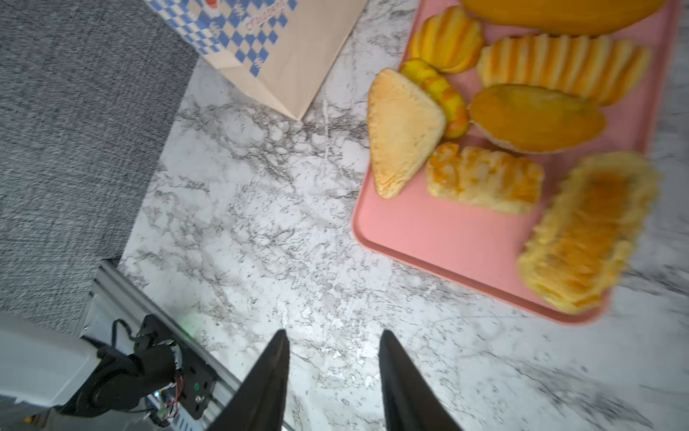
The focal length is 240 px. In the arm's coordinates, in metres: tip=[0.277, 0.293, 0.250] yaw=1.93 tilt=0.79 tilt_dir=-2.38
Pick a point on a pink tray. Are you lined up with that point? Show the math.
Pink tray: at (463, 243)
Going straight down, the gripper lands at: (400, 293)
Gap right in the image ≈ 0.077 m
Gap up in the image ≈ 0.055 m
Image right, in the arm's axes = (cos(yaw), sin(yaw)) = (cos(1.93), sin(1.93)) = (-0.352, 0.936)
Image up, in the arm's axes = (-sin(yaw), cos(yaw)) = (-0.936, -0.352)
Move = gap right × image right + gap up × image up = 0.077 × (-0.352, 0.936) + 0.055 × (-0.936, -0.352) = (-0.079, 0.053) m
New position = tip + move = (0.277, 0.293) + (-0.079, 0.053) = (0.198, 0.346) m
Length of the move = √((-0.079)² + 0.053²) = 0.095 m
Lined up (within 0.02 m)? 0.095 ≥ 0.02, so no
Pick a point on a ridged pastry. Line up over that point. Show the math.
Ridged pastry: at (479, 177)
Going straight down, the gripper lands at: (400, 293)
Gap right in the image ≈ 0.096 m
Gap up in the image ≈ 0.116 m
Image right, in the arm's axes = (cos(yaw), sin(yaw)) = (cos(1.93), sin(1.93)) = (-0.352, 0.936)
Image up, in the arm's axes = (-sin(yaw), cos(yaw)) = (-0.936, -0.352)
Move = gap right × image right + gap up × image up = 0.096 × (-0.352, 0.936) + 0.116 × (-0.936, -0.352) = (-0.142, 0.049) m
New position = tip + move = (0.277, 0.293) + (-0.142, 0.049) = (0.135, 0.342) m
Length of the move = √((-0.142)² + 0.049²) = 0.150 m
Already lined up (within 0.02 m)? 0.150 ≥ 0.02, so no
